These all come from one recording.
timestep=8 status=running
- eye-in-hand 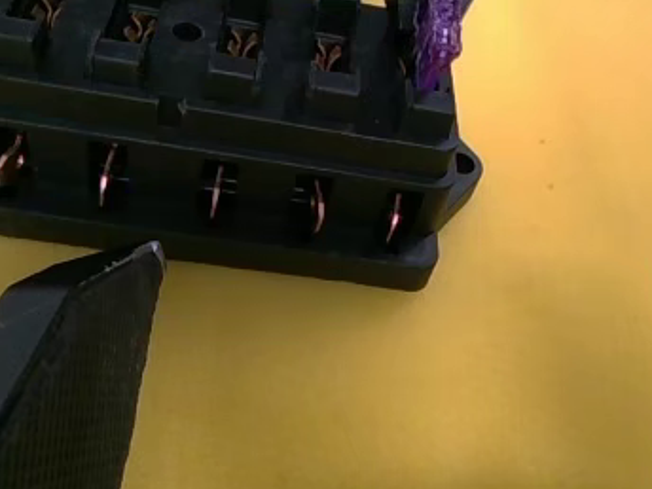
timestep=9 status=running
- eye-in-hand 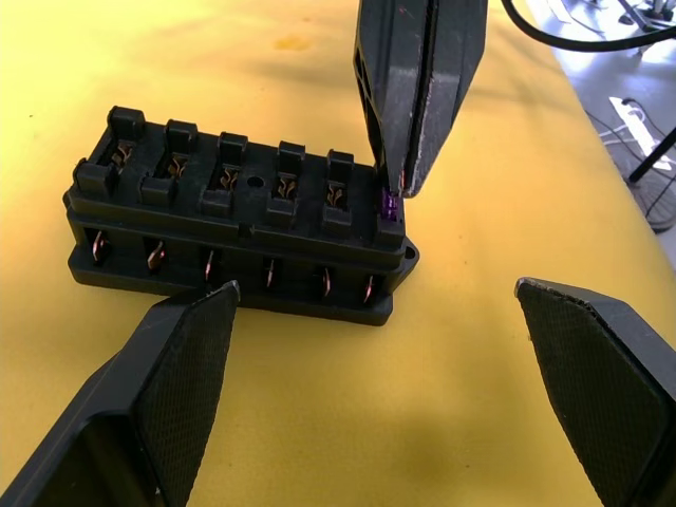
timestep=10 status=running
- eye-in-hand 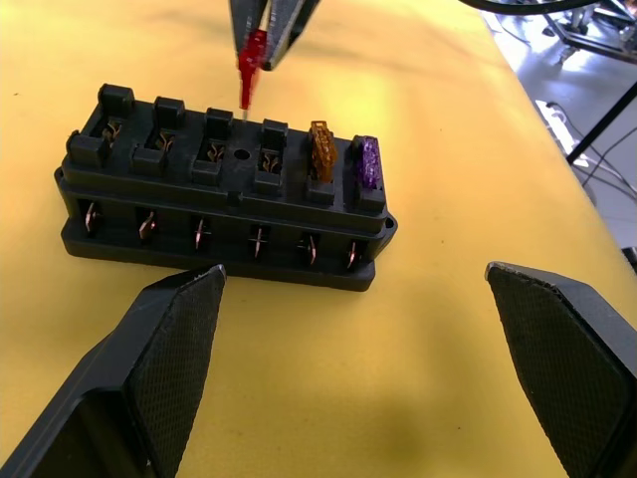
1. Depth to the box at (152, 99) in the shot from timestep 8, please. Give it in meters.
0.108
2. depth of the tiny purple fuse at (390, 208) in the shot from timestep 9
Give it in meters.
0.111
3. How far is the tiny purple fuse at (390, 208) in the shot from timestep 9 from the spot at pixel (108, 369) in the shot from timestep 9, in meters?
0.075
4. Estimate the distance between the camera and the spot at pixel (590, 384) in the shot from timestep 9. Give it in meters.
0.073
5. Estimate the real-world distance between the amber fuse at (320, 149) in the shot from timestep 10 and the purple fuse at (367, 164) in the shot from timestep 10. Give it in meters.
0.015
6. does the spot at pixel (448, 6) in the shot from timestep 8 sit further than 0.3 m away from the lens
No
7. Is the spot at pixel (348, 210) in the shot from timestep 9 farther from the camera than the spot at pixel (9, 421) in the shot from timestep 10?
Yes
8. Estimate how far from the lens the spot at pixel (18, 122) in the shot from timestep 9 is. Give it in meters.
0.152
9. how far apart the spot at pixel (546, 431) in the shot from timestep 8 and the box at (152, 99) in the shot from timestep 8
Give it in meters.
0.077
